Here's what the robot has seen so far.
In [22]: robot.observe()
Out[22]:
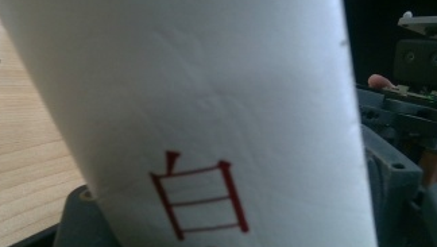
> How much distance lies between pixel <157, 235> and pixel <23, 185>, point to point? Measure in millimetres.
The 3D distance between pixel <157, 235> and pixel <23, 185> comes to 143 mm.
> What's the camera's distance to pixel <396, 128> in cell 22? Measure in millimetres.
Pixel <396, 128> in cell 22 sits 171 mm from the camera.
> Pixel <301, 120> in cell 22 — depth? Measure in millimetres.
Pixel <301, 120> in cell 22 appears at a camera distance of 54 mm.
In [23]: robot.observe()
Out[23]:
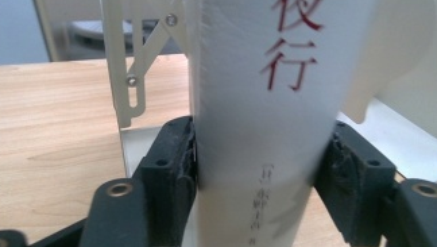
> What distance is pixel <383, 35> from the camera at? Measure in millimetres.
The distance from the camera to pixel <383, 35> comes out to 236 mm.
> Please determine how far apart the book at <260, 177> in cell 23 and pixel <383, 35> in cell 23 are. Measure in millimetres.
The real-world distance between the book at <260, 177> in cell 23 and pixel <383, 35> in cell 23 is approximately 218 mm.
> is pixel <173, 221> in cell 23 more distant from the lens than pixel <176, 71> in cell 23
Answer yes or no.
no
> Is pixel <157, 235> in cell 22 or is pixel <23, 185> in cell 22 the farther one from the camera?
Between pixel <157, 235> in cell 22 and pixel <23, 185> in cell 22, the one lying at greater depth is pixel <23, 185> in cell 22.
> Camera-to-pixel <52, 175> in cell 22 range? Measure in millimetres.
The distance from the camera to pixel <52, 175> in cell 22 is 174 mm.
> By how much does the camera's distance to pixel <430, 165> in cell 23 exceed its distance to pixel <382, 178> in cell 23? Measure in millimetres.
Along the optical axis, pixel <430, 165> in cell 23 is offset behind pixel <382, 178> in cell 23 by 197 mm.
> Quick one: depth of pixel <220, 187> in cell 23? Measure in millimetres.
The photo places pixel <220, 187> in cell 23 at a depth of 83 mm.
